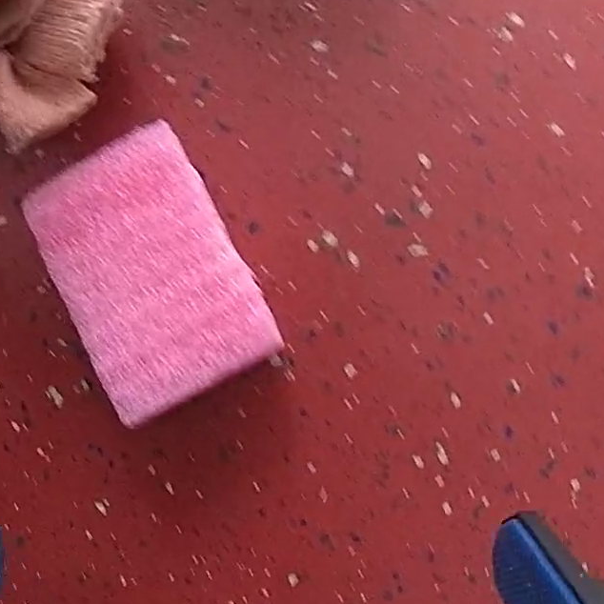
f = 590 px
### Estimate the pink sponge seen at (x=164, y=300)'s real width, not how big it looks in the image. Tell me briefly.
I'd estimate 45 mm.

